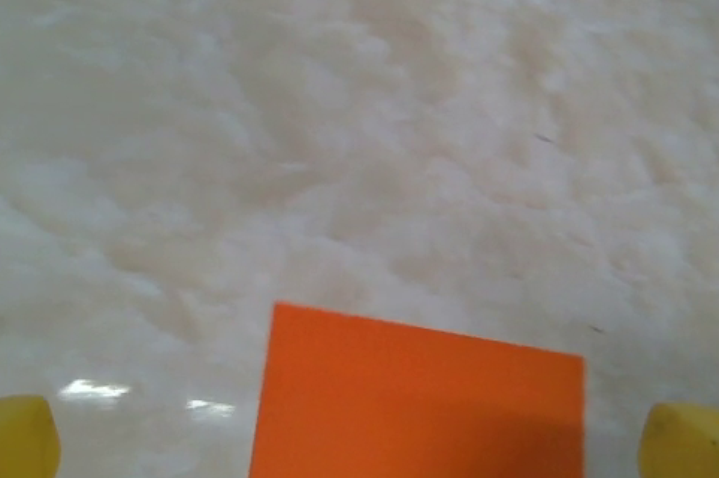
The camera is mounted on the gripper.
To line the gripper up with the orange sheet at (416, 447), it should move 32 mm to the right and 146 mm down.
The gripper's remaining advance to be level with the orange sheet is 129 mm.
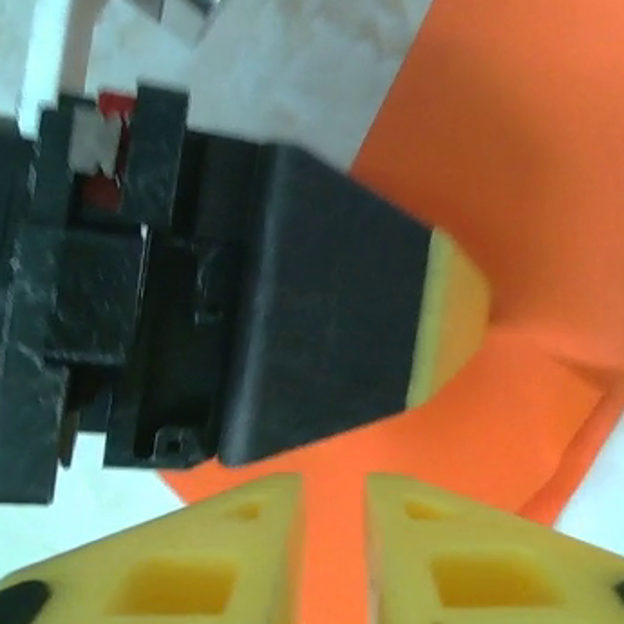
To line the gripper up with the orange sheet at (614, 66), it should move 67 mm to the right and 36 mm up.
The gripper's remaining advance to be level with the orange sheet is 101 mm.
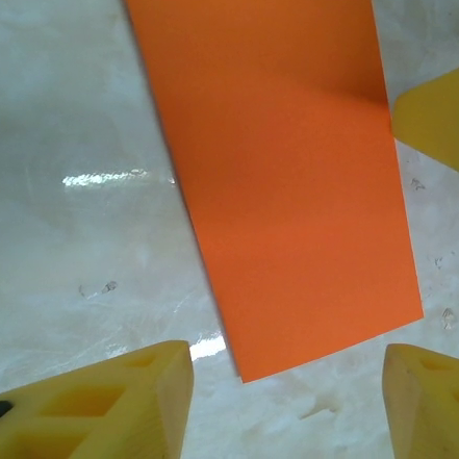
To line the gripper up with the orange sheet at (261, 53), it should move 12 mm to the left and 56 mm up.
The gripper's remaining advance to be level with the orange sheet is 118 mm.
